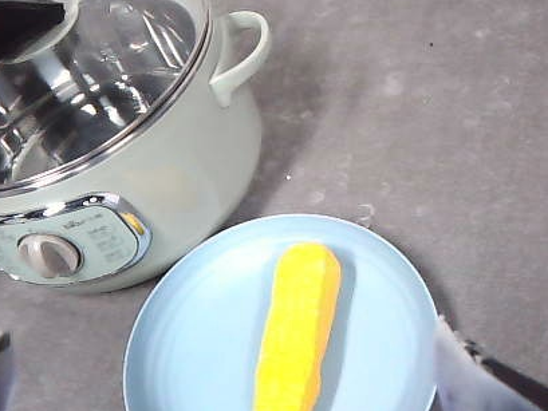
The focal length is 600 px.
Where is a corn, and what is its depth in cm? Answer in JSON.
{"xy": [299, 342], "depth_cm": 35.4}
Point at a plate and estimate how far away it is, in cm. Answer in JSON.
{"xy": [193, 410], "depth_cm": 38.4}
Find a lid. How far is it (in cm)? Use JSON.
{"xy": [99, 62], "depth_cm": 53.6}
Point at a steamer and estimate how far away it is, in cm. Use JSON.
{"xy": [180, 169], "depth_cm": 39.6}
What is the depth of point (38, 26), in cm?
39.9
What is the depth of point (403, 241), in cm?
41.7
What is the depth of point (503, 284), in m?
0.38
